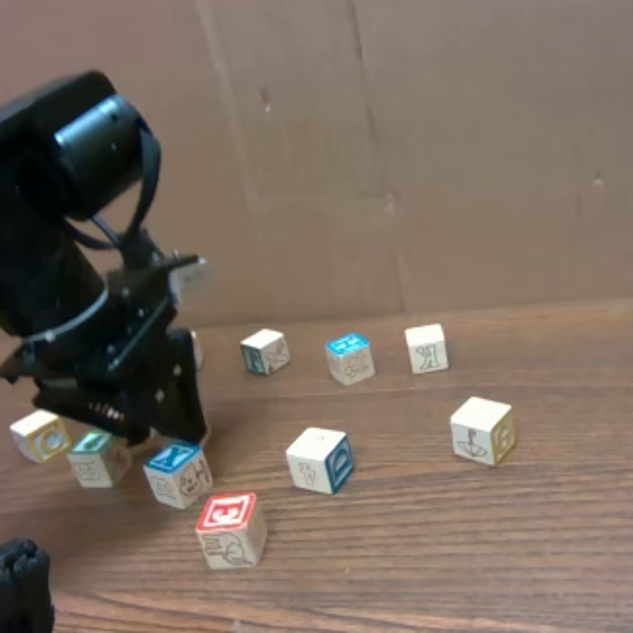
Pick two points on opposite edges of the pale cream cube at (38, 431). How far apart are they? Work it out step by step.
True span ≈ 4.0 cm
Edge pixels: (30, 414), (51, 457)
Apparent span = sqrt((51 - 30)^2 + (457 - 414)^2) = 48 px
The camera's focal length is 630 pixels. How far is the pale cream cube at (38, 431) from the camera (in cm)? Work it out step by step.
Depth = focal length * true span / apparent span = 630 * 4.0 / 48 = 52.5 cm
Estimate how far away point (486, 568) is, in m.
0.328
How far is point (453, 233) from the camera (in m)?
0.603
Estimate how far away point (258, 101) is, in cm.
59.3
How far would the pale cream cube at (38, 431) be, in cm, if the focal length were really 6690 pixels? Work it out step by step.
Depth = focal length * true span / apparent span = 6690 * 4.0 / 48 = 557.5 cm
